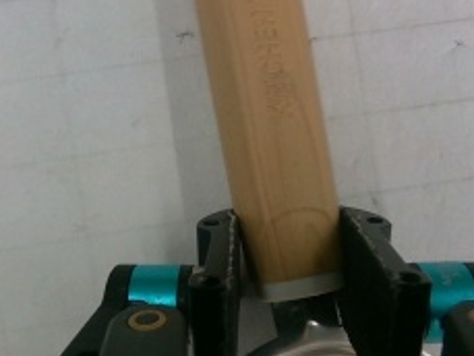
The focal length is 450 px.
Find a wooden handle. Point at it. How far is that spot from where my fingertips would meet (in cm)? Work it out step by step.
Where the fingertips would meet: pixel (277, 255), depth ≈ 11.2 cm
Wooden handle: pixel (253, 19), depth ≈ 8.3 cm
Forward = object depth - fingertip depth = 8.3 - 11.2 = -2.9 cm
Right of the fingertips ≈ -0.7 cm
Down from the fingertips ≈ -4.5 cm
Distance = sqrt(forward^2 + right^2 + down^2) = sqrt((-2.9)^2 + (-0.7)^2 + (-4.5)^2) = 5.4 cm
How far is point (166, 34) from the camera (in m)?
0.11
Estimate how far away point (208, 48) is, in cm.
8.6
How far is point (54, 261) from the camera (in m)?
0.11
